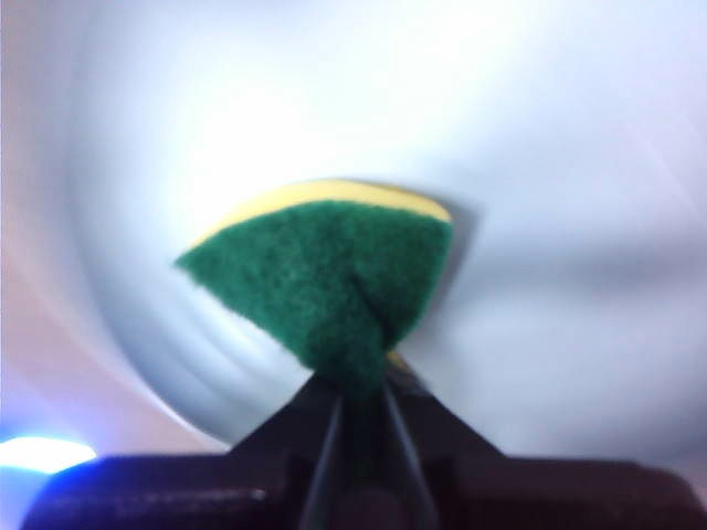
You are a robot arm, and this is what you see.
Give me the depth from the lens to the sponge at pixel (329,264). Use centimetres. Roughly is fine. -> Around 13 centimetres
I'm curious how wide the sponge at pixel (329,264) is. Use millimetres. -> Around 61 millimetres
